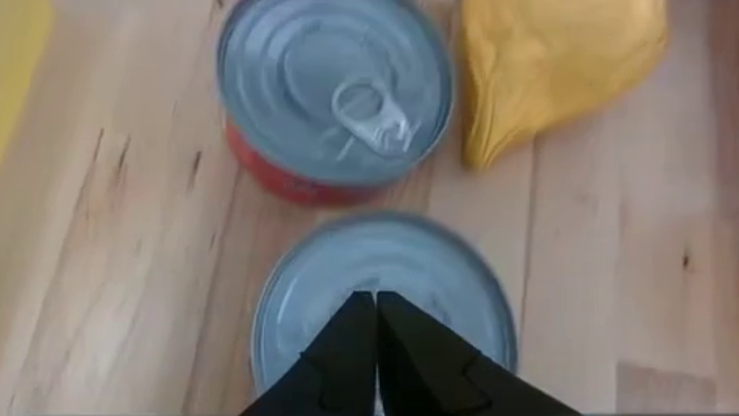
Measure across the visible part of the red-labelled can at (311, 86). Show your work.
Actual size ≈ 8.6 cm
Edge pixels: (217, 86), (452, 86)
Apparent size = 452 - 217 = 235 px
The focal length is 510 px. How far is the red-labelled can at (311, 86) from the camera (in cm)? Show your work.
Distance from the camera = focal length * actual size / apparent size = 510 * 8.6 / 235 = 18.7 cm
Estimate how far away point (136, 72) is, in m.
0.202
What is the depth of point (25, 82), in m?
0.193
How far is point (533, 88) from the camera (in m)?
0.189
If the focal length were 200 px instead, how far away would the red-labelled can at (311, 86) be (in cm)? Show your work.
Distance from the camera = focal length * actual size / apparent size = 200 * 8.6 / 235 = 7.3 cm
